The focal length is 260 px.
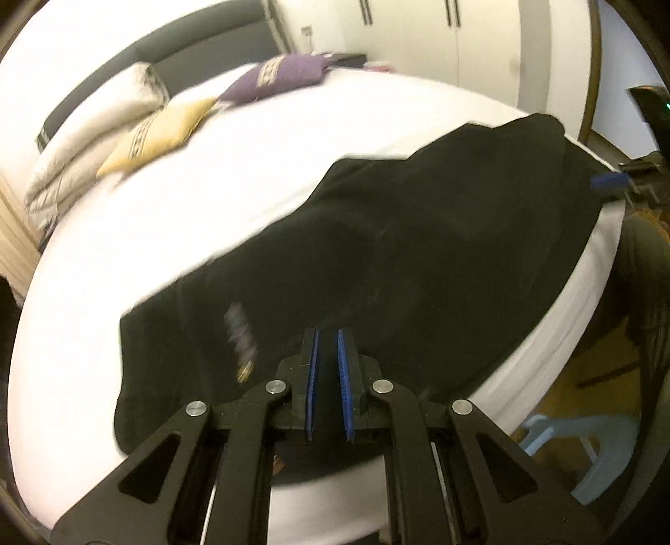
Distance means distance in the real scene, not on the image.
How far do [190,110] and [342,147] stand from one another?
2.351ft

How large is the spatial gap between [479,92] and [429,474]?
183.2 cm

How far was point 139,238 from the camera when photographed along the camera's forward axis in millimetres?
380

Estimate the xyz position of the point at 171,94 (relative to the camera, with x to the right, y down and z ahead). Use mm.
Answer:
(-1080, -1251, 1181)

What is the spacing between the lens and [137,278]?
0.312 m

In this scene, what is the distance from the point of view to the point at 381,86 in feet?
2.020

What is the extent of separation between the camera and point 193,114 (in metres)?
0.691

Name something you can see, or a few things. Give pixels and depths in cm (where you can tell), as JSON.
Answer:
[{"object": "light blue plastic stool", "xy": [586, 444]}, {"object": "purple pillow", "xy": [289, 75], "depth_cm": 71.8}, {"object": "black pants", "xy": [418, 260]}, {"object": "folded white duvet", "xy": [87, 138]}, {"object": "white bed", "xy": [209, 201], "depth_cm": 38.1}, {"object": "yellow pillow", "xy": [163, 130], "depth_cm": 62.6}]

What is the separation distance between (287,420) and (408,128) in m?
0.484

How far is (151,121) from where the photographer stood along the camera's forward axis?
65.0cm

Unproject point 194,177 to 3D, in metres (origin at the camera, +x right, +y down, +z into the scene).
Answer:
(-0.286, -0.212, 0.461)

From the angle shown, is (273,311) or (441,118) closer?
(273,311)

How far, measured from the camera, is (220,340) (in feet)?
0.638

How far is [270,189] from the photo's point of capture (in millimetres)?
354

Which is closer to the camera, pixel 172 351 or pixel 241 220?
pixel 172 351

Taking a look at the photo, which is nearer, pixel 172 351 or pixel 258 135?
pixel 172 351

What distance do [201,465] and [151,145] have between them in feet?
3.051

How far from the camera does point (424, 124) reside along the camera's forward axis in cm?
40.8
